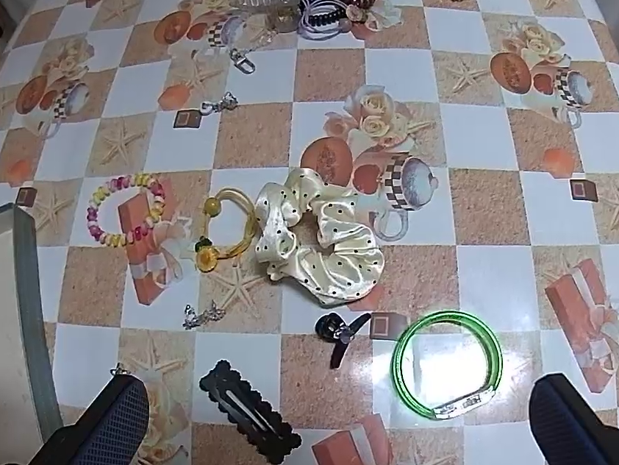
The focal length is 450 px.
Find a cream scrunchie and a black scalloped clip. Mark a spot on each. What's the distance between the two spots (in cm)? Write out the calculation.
Cream scrunchie: pixel (339, 274), depth ~ 31.0 cm
Black scalloped clip: pixel (224, 384), depth ~ 30.3 cm
Offset across the image ~ 11.2 cm
Depth offset = 31.0 - 30.3 = 0.7 cm
Distance = sqrt(offset across the image**2 + depth offset**2) = sqrt(11.2**2 + 0.7**2) = 11.2 cm
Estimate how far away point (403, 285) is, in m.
0.329
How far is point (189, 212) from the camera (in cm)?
35.1
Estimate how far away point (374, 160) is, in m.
0.362
